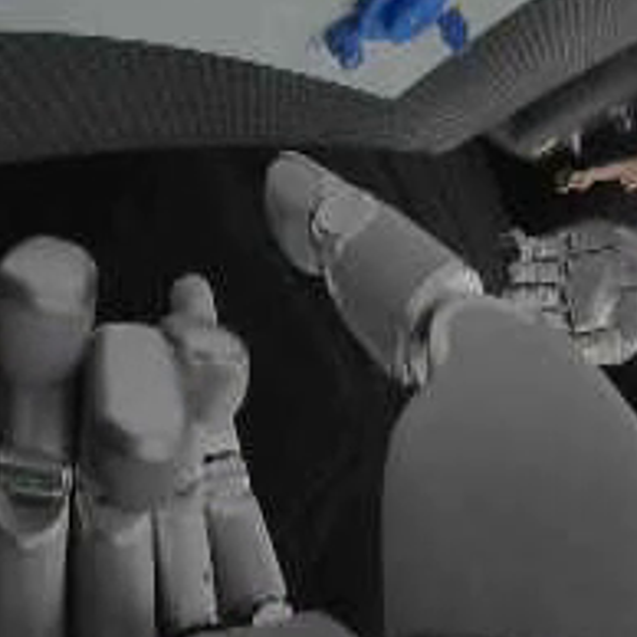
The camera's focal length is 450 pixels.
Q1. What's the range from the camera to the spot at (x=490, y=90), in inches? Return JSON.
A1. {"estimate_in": 21.3}

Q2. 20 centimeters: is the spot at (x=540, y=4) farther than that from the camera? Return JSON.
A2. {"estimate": true}

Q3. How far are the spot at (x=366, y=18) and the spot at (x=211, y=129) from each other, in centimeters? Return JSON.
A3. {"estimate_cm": 12.8}

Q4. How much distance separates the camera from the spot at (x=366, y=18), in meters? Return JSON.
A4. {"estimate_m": 0.230}

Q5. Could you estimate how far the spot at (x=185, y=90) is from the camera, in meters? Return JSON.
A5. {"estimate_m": 0.235}

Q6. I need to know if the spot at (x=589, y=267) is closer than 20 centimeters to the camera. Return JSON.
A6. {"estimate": false}

